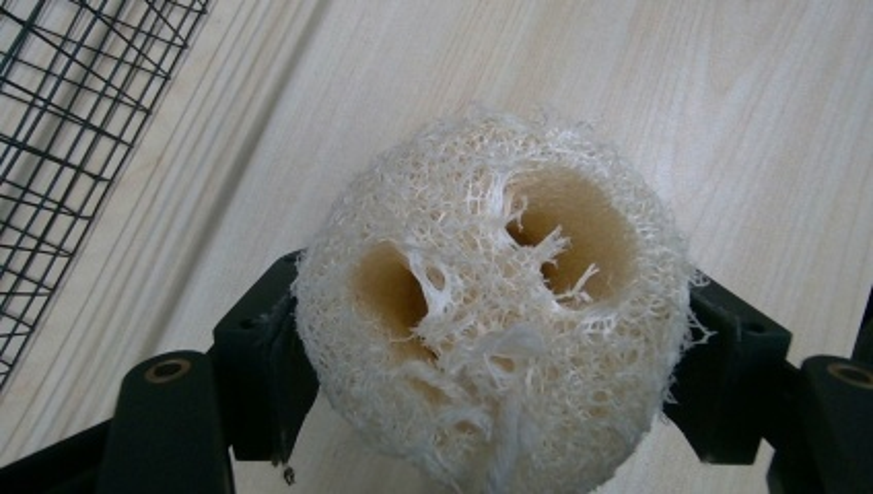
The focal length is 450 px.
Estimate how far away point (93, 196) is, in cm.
14.9
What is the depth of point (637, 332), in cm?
6.6
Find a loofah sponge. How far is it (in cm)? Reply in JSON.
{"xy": [489, 289], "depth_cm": 6.6}
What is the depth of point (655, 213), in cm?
7.2
